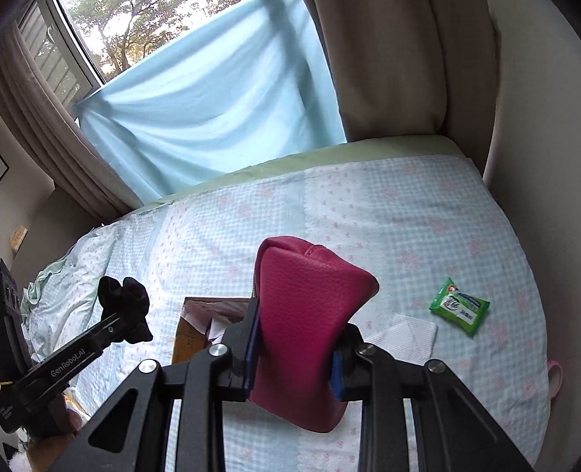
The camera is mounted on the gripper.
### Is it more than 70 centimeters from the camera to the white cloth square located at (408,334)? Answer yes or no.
No.

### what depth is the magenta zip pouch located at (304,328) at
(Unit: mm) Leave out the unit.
86

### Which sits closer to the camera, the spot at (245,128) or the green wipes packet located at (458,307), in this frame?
green wipes packet located at (458,307)

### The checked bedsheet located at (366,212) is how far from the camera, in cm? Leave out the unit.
55.4

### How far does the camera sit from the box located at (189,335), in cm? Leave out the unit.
45.1

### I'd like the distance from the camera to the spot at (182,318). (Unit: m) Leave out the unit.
0.448

